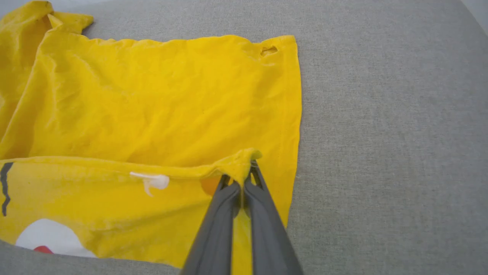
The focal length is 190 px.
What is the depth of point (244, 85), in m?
0.19
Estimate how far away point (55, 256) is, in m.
0.17
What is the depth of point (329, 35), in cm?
22.4
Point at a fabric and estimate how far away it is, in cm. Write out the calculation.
Location: (136, 117)
Endpoints: (130, 259), (154, 40)
Size in the image = √((154 − 130)² + (259 − 40)²) = 220 px
Real size ≈ 23.6 cm
Depth = focal length × real size ÷ size in the image = 190 × 23.6 ÷ 220 = 20.4 cm
